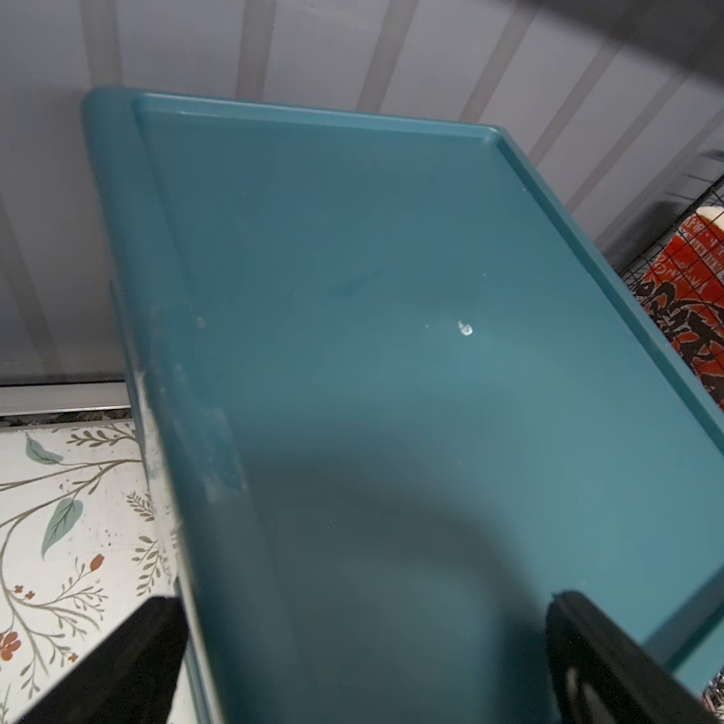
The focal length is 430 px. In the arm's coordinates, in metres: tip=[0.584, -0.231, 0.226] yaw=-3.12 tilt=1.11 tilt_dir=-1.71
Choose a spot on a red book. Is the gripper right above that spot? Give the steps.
Red book: pixel (718, 288)
Going straight down, the gripper lands at: (357, 614)
Gap right in the image ≈ 0.264 m
Gap up in the image ≈ 0.198 m
Image right, in the arm's axes = (cos(yaw), sin(yaw)) = (cos(-3.12), sin(-3.12)) = (-1.000, -0.022)
Image up, in the arm's axes = (-sin(yaw), cos(yaw)) = (0.022, -1.000)
Move = gap right * image right + gap up * image up = 0.264 * (-1.000, -0.022) + 0.198 * (0.022, -1.000) = (-0.260, -0.204) m
Target = tip + move = (0.584, -0.231) + (-0.260, -0.204) = (0.324, -0.435) m
Length of the move = sqrt((-0.260)^2 + (-0.204)^2) = 0.330 m
Lined up (within 0.02 m)? 0.330 >= 0.02, so no
